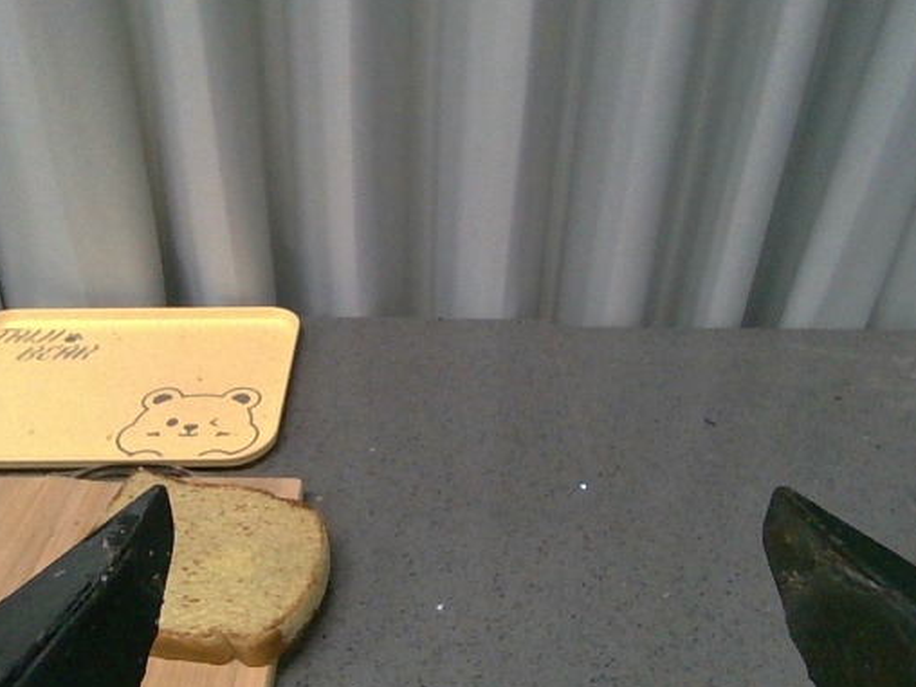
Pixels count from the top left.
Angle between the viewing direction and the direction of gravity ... 60°
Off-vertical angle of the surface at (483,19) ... 2°
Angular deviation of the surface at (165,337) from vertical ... 89°
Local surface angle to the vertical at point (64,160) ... 5°
